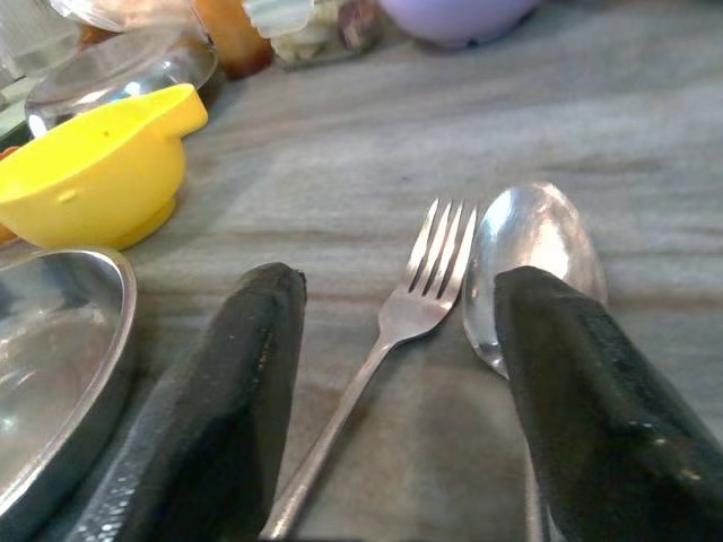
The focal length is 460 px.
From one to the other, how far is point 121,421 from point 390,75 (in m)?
0.276

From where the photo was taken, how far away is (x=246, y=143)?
0.312 m

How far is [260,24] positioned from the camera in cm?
35.5

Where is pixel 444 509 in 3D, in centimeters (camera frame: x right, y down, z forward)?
(2.1, 6.1, 11.1)

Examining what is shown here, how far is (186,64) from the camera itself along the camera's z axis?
0.354 metres

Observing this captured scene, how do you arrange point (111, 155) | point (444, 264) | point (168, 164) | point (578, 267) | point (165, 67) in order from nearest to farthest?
1. point (578, 267)
2. point (444, 264)
3. point (111, 155)
4. point (168, 164)
5. point (165, 67)

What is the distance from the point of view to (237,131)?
33.3cm

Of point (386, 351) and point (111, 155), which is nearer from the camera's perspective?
point (386, 351)

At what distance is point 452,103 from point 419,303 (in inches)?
6.16

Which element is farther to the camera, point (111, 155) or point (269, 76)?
point (269, 76)

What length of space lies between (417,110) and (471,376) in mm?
189

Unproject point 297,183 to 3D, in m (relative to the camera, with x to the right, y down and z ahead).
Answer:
(-0.034, -0.045, 0.253)

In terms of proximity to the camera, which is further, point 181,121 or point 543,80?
point 543,80

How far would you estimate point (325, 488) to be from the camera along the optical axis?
0.406 feet

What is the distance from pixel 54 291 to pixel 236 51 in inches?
10.57

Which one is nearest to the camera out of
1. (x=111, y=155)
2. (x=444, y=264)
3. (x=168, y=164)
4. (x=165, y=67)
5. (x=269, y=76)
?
(x=444, y=264)

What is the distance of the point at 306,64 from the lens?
369 mm

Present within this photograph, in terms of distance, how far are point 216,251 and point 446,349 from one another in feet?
0.442

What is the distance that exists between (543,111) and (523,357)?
18.9cm

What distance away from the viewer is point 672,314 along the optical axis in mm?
129

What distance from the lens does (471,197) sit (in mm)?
199

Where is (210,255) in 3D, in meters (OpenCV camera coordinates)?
(-0.074, -0.004, 0.226)

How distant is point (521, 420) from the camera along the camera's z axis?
0.285 feet
